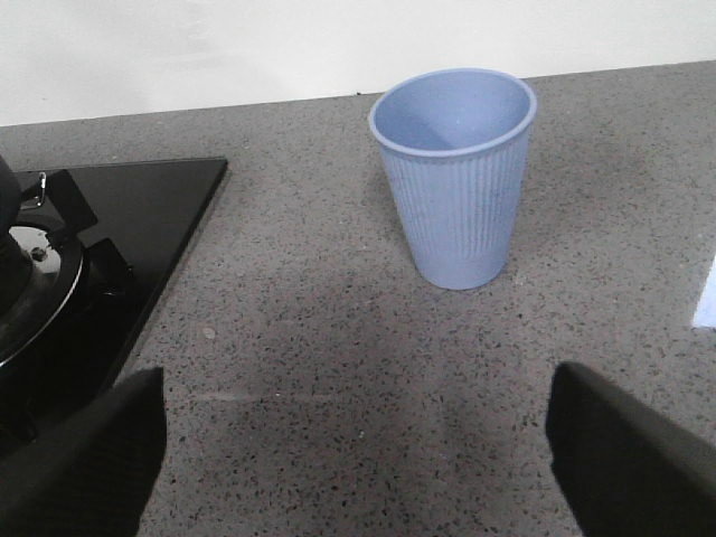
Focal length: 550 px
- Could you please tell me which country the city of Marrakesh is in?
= Marrakesh is in Morocco.
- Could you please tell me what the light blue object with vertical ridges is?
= It is a plastic-looking cup, standing upright.
- Who is nearer to the camera, the ribbed cup near column 453, row 180 or the grey worktop near column 336, row 370?
= ribbed cup
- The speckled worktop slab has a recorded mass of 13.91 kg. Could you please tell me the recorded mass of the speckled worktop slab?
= The recorded mass of the speckled worktop slab is 13.91 kg.
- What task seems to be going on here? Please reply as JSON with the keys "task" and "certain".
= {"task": "possibly reaching towards or moving away from an object on a kitchen surface", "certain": false}
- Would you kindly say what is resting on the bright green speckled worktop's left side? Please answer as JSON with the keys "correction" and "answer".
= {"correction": "The speckled worktop is grey, not bright green.", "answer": "A flat black surface with a dark, rounded, metal-rimmed item on it is at the left."}
